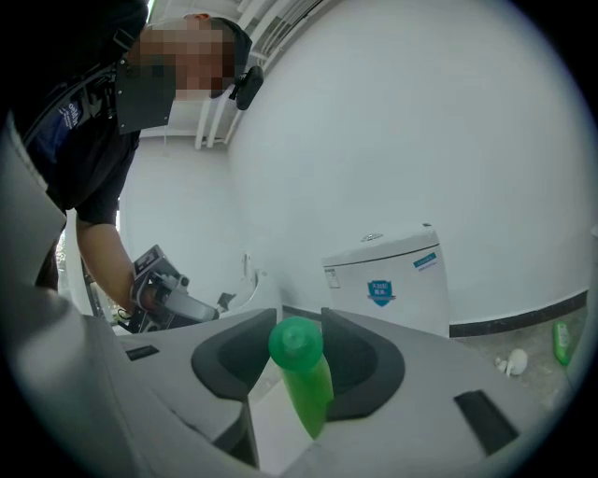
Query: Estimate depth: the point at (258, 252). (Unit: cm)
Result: 173.4 centimeters
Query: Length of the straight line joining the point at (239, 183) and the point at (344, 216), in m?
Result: 1.639 meters
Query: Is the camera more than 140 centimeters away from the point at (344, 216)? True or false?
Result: false
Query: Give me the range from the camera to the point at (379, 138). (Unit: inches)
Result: 23.2 inches
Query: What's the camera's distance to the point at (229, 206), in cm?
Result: 199.2 centimeters
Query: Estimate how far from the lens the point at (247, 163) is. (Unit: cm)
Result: 163.5 centimeters
